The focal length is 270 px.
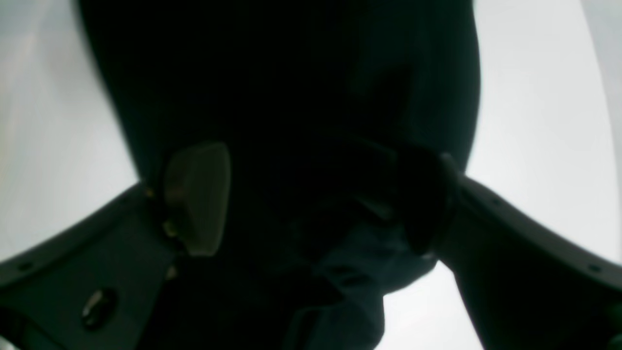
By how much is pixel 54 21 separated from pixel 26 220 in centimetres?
10.7

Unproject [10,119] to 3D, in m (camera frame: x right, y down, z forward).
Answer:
(-0.154, -0.028, 0.133)

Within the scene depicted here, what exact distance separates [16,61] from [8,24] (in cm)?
1.8

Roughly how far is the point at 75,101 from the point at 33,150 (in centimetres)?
3.3

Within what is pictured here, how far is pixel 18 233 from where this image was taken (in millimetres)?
144

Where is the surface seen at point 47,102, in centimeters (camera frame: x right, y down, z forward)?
(-13.9, -3.8, 13.8)

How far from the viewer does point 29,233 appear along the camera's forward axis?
145mm

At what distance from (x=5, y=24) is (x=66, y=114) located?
0.158ft

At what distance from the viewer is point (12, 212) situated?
0.463ft

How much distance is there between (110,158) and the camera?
0.495 ft

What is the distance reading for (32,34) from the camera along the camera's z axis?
0.429 feet

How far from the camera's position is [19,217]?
0.466 ft

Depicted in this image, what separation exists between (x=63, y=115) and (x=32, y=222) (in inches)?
2.42

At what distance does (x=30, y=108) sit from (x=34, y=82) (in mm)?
13

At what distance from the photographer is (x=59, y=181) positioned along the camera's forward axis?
0.476ft

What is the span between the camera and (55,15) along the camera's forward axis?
0.438 feet

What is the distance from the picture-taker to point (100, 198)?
154 mm

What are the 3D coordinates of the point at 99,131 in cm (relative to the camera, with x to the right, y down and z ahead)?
(-11.9, -2.5, 14.9)
